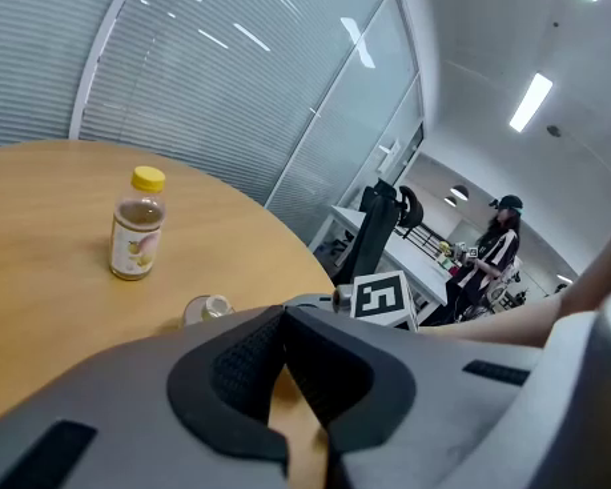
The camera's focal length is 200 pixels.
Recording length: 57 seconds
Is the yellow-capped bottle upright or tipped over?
Upright

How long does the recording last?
The recording lasts 57 seconds.

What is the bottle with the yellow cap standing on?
A round wooden table

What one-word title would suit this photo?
Gripper

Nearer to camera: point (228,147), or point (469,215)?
point (228,147)

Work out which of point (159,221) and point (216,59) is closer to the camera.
point (159,221)

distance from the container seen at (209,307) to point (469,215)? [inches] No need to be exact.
198 in

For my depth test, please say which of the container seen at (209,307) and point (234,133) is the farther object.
point (234,133)

